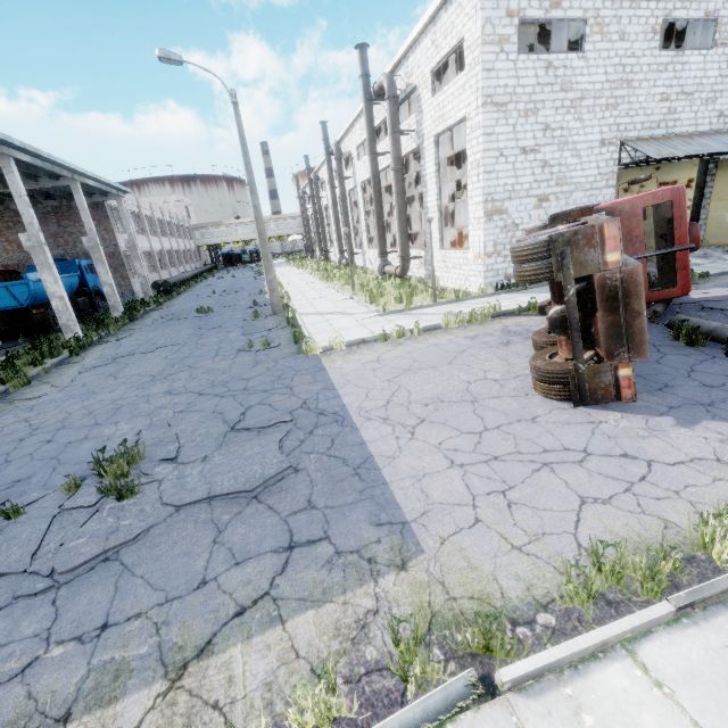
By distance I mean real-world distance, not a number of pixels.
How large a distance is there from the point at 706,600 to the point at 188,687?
415 centimetres

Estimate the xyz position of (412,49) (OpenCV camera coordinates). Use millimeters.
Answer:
(2291, -14905, 17250)

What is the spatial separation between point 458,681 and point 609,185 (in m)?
19.2

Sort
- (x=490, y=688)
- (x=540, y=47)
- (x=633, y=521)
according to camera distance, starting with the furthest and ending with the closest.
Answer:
(x=540, y=47) > (x=633, y=521) > (x=490, y=688)

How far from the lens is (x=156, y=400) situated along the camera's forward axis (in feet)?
28.1

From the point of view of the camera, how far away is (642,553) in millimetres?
3379

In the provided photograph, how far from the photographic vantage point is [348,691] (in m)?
2.64

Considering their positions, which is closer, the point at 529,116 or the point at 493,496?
the point at 493,496

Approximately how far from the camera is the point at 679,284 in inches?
376

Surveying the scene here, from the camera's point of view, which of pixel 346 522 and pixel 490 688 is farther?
pixel 346 522

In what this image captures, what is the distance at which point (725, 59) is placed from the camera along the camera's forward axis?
1534 centimetres

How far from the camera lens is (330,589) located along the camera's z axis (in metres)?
3.42

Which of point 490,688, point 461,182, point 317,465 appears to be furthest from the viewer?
point 461,182

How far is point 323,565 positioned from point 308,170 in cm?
5014

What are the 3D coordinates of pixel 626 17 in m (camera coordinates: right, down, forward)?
(9.89, -13.07, 13.73)

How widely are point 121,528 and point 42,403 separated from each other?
23.9 ft

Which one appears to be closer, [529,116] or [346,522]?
[346,522]

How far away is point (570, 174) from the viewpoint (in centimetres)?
1503

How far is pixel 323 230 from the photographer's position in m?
44.6

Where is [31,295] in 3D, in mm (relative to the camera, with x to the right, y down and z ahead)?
(-16967, -3509, 18562)

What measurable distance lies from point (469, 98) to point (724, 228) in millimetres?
14031

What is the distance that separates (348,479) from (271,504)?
3.42 ft

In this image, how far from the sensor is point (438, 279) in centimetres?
1886
